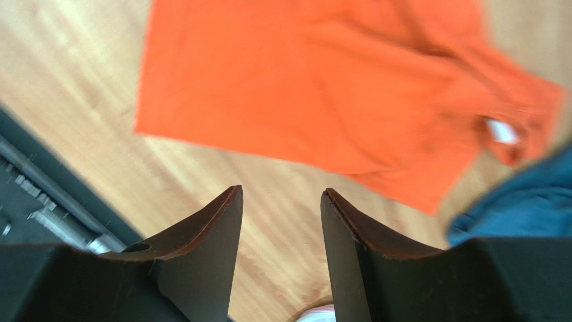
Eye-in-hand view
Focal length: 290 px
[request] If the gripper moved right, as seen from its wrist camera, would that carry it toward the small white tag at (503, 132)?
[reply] yes
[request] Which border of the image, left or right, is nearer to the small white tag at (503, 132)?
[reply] right
